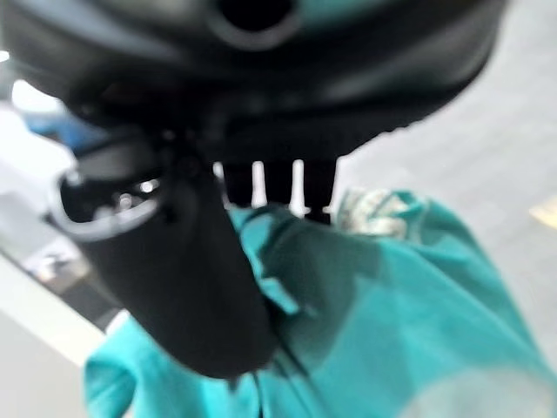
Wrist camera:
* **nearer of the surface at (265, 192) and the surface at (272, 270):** surface at (272, 270)
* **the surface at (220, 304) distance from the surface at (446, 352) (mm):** 93
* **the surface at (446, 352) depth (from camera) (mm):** 101
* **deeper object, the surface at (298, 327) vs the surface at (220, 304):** surface at (298, 327)
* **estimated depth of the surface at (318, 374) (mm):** 93
